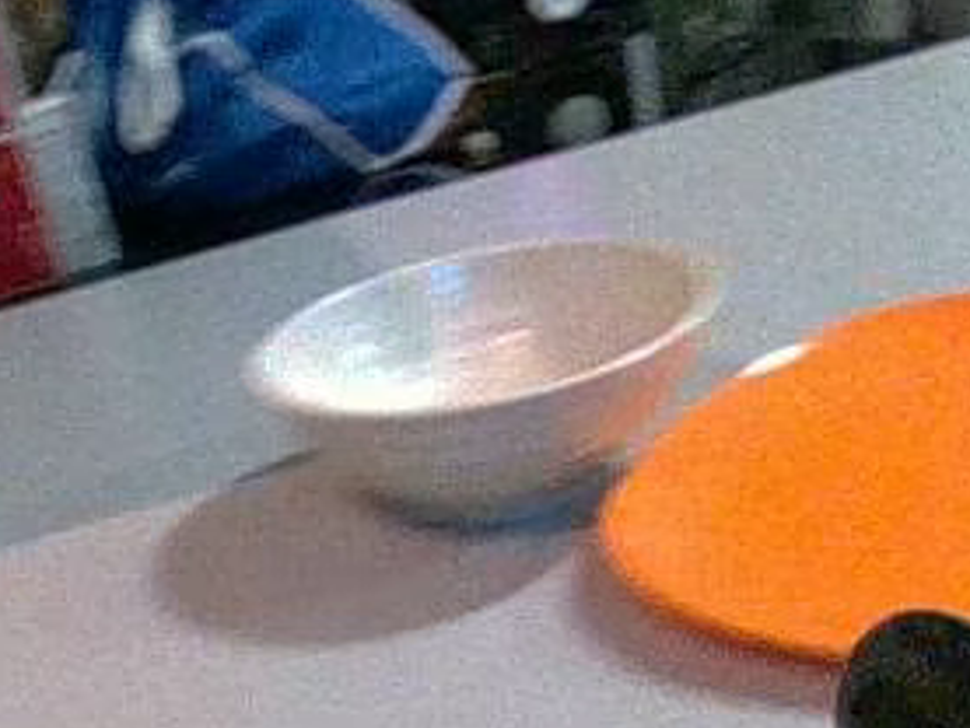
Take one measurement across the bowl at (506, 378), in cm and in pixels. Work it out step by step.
Physical size ≈ 12.4 cm
Edge pixels: (300, 426), (700, 334)
Apparent size = √((700 - 300)² + (426 - 334)²) = 410 px
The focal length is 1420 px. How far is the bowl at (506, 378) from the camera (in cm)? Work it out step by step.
Distance from the camera = focal length · physical size / apparent size = 1420 · 12.4 / 410 = 42.9 cm
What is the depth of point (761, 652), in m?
0.374
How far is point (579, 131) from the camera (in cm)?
123.0
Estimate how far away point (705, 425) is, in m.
0.477
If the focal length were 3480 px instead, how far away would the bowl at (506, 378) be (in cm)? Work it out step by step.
Distance from the camera = focal length · physical size / apparent size = 3480 · 12.4 / 410 = 105.2 cm
